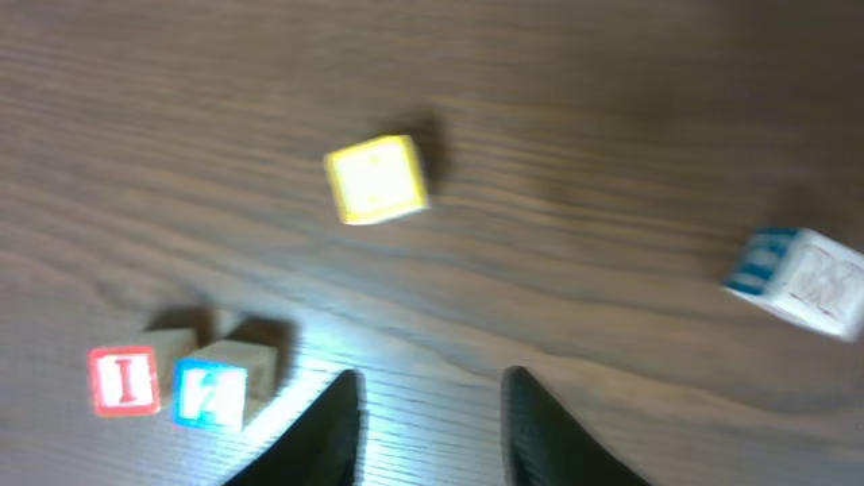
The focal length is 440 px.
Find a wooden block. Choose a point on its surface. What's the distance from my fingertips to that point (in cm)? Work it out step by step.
Where the fingertips would meet: pixel (427, 401), depth ≈ 9.5 cm
Wooden block: pixel (130, 365), depth ≈ 18.7 cm
Ahead = object depth - fingertip depth = 18.7 - 9.5 = 9.2 cm
Right of the fingertips ≈ -12.8 cm
Down from the fingertips ≈ 1.9 cm
Distance = sqrt(ahead^2 + right^2 + down^2) = sqrt(9.2^2 + (-12.8)^2 + 1.9^2) = 15.9 cm
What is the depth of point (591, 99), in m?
0.19
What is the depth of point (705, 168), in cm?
18.9
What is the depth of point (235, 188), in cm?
21.1
